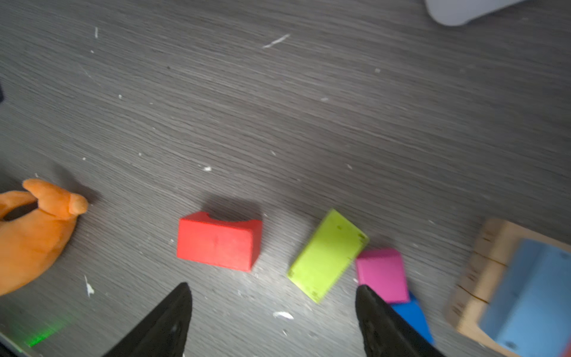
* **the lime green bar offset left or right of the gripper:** right: 3.9 centimeters
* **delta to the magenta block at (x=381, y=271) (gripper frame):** right: 7.3 centimeters, down: 2.6 centimeters and forward: 3.2 centimeters
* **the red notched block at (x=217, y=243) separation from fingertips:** 6.6 centimeters
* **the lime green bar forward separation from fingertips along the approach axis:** 4.3 centimeters
